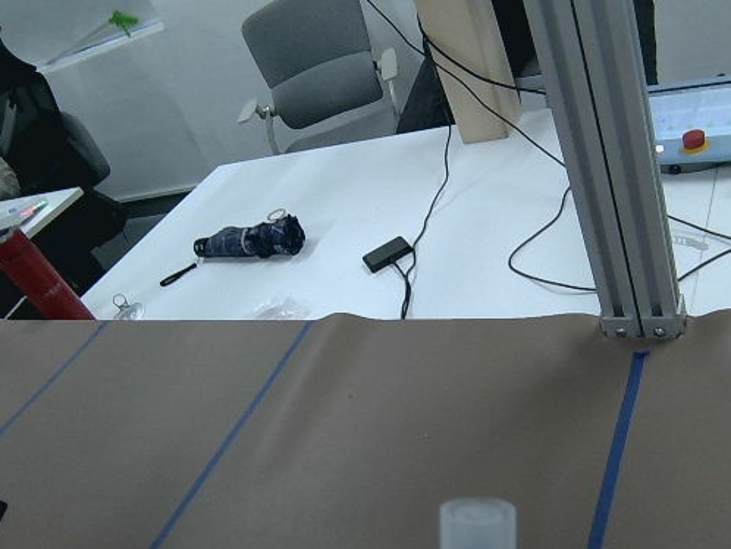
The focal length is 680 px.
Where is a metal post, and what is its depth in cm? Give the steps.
Position in the image: (584, 34)
Endpoints: (566, 168), (653, 151)
Size in pixels = √((653 − 566)² + (168 − 151)²) = 89 px
True size ≈ 6.2 cm
Depth = focal length × true size ÷ size in pixels = 680 × 6.2 ÷ 89 = 47.4 cm
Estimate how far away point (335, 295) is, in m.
1.054
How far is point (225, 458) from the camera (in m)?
0.693
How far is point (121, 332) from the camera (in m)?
0.990
